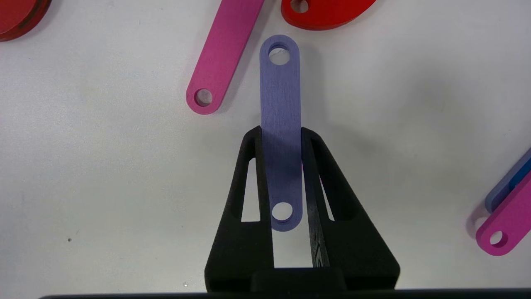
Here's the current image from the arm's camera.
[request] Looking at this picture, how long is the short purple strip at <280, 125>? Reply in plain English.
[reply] Roughly 0.086 metres.
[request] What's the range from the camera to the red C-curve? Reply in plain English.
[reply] It's 0.129 metres away.
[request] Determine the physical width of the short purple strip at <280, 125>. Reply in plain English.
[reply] I'd estimate 0.017 metres.
